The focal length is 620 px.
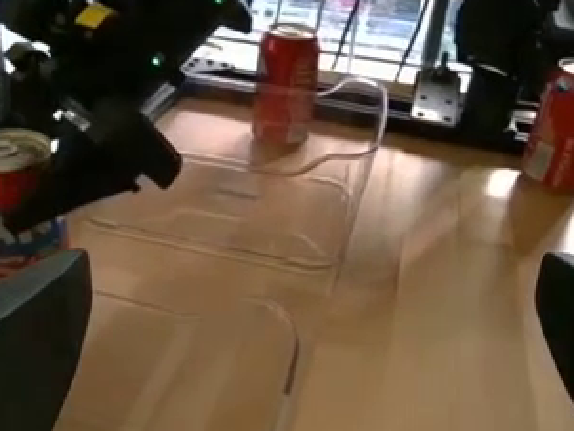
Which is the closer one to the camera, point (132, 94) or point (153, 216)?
point (132, 94)

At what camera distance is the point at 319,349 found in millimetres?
416

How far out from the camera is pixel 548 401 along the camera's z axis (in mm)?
401

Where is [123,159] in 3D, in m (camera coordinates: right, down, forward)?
(-0.091, -0.031, 0.336)

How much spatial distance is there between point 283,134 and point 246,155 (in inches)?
1.81

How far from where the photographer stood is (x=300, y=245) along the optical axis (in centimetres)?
51.2

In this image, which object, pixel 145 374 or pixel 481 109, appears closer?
pixel 145 374

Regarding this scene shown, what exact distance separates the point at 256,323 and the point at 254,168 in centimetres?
21.6

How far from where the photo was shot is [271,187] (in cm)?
58.0

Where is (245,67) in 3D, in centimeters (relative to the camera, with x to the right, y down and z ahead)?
(-5.7, -19.8, 81.3)

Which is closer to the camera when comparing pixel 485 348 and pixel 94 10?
pixel 94 10

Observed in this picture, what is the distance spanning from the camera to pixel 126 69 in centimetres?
36.8

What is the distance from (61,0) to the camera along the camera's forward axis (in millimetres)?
330

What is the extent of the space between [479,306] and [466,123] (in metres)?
0.287

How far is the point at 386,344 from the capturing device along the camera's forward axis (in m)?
0.428

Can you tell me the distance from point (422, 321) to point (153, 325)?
188 millimetres

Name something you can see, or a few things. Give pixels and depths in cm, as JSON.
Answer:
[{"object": "can", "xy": [6, 205], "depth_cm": 34.4}]

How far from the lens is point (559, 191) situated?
24.70 inches
